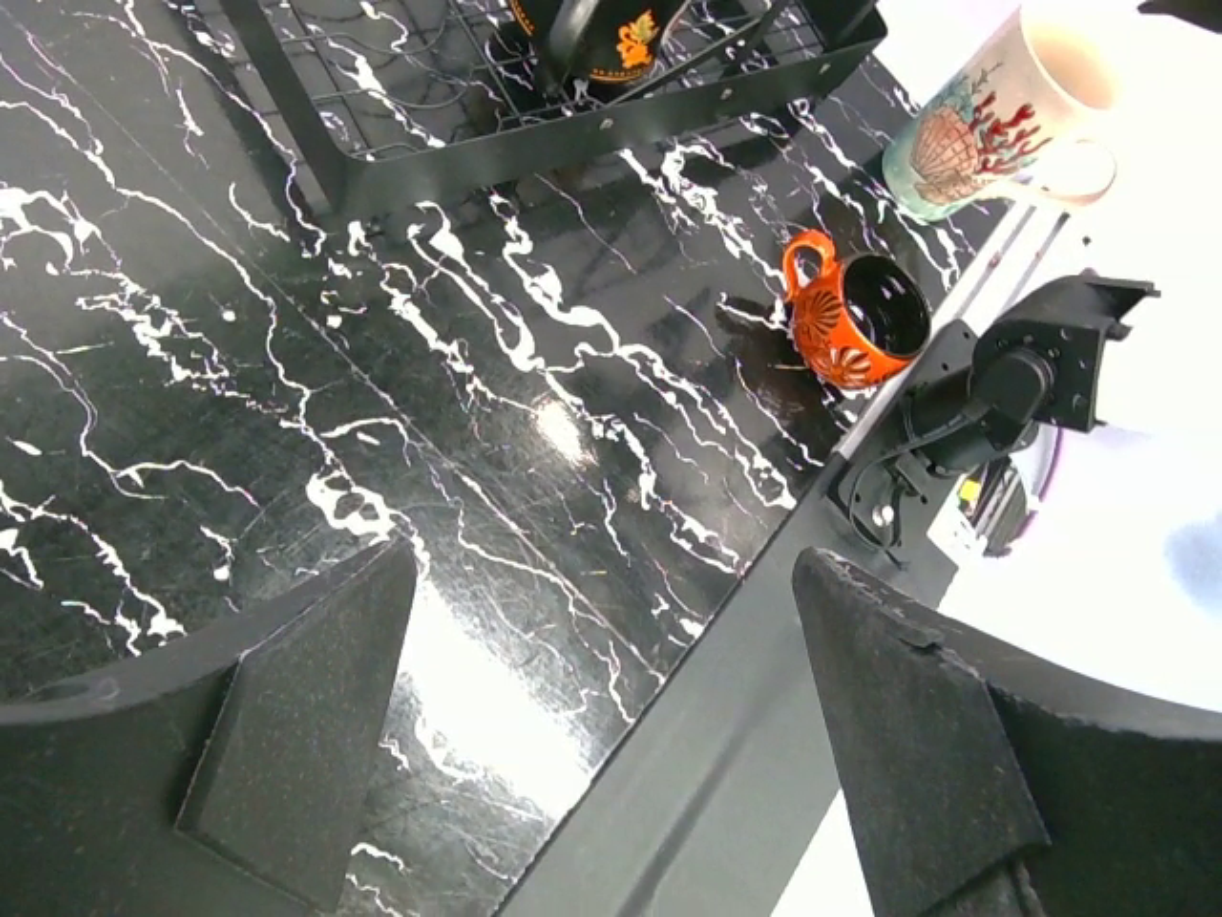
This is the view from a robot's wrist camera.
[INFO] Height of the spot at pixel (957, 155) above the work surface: 6 cm
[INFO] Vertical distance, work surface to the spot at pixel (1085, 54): 13 cm
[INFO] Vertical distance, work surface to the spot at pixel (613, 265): 0 cm
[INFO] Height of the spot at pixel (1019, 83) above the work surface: 12 cm
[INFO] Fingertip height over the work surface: 24 cm
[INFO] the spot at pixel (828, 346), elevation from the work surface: 4 cm
